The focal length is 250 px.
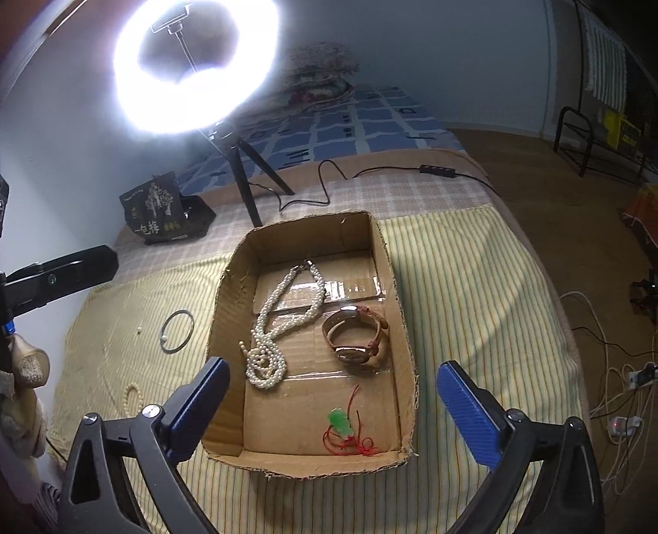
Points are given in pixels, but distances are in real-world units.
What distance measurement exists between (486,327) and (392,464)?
0.575ft

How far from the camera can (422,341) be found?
0.243 metres

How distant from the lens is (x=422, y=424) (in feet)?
0.642

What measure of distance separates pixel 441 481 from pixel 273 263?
1.071 ft

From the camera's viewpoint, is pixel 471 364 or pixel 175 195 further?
pixel 175 195

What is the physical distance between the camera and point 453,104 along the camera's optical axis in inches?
47.03

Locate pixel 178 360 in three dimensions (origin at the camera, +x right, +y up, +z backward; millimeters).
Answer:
(-209, -102, -291)

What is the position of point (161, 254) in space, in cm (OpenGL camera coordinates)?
(-36.8, 6.9, -45.9)

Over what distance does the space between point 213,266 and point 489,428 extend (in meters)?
0.411

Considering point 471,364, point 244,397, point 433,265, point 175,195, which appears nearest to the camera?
point 471,364

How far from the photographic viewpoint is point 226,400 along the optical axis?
0.701 feet

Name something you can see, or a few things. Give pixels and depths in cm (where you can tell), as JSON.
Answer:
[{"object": "black bag", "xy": [163, 210], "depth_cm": 41.6}, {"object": "open cardboard box", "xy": [392, 298], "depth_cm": 23.0}, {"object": "tripod", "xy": [243, 181], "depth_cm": 38.1}, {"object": "dark bangle", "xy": [178, 331]}, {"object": "brown-strap watch", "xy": [355, 335], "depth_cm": 26.2}, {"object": "small bead bracelet", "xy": [134, 394]}]

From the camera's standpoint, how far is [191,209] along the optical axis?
0.421 metres

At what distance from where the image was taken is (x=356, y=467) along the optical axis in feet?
0.484

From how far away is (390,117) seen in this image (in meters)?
0.726

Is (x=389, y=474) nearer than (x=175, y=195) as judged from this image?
Yes

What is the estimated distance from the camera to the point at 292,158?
617 millimetres

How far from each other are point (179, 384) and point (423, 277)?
337mm
